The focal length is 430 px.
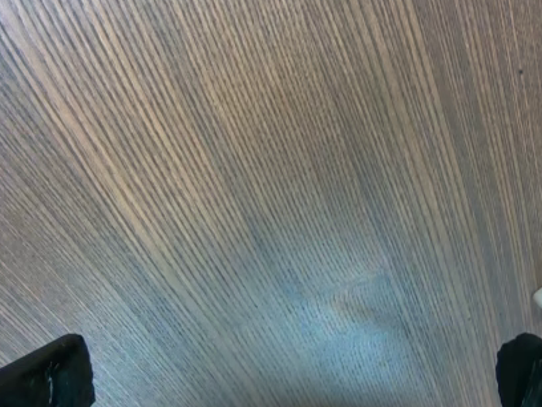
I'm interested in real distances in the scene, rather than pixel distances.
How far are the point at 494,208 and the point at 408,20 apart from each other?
9.6cm

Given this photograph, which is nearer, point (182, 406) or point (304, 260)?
point (304, 260)

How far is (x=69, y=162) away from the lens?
6.77 inches

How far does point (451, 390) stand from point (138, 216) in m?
0.205

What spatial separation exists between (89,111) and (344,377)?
0.184 metres

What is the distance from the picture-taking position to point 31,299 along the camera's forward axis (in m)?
0.200

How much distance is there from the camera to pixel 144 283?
7.86 inches

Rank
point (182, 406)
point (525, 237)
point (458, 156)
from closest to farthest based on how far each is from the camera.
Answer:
point (458, 156) < point (525, 237) < point (182, 406)

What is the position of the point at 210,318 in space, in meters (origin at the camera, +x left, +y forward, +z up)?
(0.029, 0.211, -0.056)

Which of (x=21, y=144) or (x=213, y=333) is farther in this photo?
(x=213, y=333)

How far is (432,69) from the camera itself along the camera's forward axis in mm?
163

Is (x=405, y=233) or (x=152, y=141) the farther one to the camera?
(x=405, y=233)

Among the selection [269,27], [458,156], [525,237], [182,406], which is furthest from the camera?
[182,406]

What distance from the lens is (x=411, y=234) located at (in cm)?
19.7

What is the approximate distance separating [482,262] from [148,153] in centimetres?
16.4

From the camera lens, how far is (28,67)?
155mm

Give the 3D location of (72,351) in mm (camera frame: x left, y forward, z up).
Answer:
(41, 91, -30)

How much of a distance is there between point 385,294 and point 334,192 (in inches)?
2.56

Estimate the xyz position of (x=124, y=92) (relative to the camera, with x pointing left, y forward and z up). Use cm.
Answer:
(5.3, 16.1, 4.0)

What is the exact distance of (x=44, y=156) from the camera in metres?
0.170

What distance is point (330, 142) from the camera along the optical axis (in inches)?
6.87

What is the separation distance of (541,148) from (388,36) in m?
0.088

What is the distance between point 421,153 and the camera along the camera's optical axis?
7.03 inches
